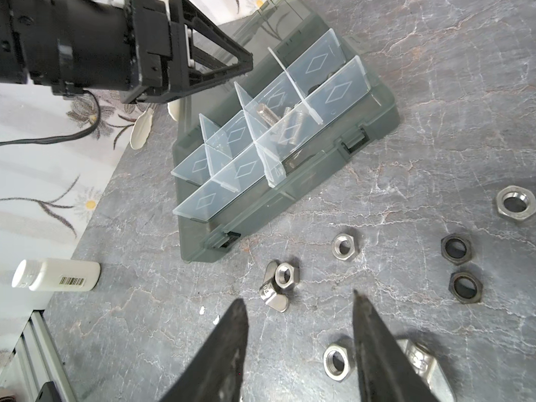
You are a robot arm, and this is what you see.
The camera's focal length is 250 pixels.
A helper must lay a rope straight from the camera to one object. Which requires the shortest rope, the silver screw near 265,113 or the silver nut near 515,202? Answer in JSON.
=> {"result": "the silver nut"}
If a horizontal line sweeps up the photo from its bottom edge, which would it touch first, the silver screw near 265,113 or the silver nut near 515,202? Answer in JSON.
=> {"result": "the silver nut"}
If every pixel's x is replaced by image width minus x, does the silver nut near 515,202 then sit to the right or left of the silver screw near 265,113? Answer in JSON.
=> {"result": "left"}
Sorting the silver screw near 265,113 and the silver nut near 515,202 by pixel x in ascending order, which comes first, the silver nut near 515,202 or the silver screw near 265,113? Answer in JSON.
=> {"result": "the silver screw"}
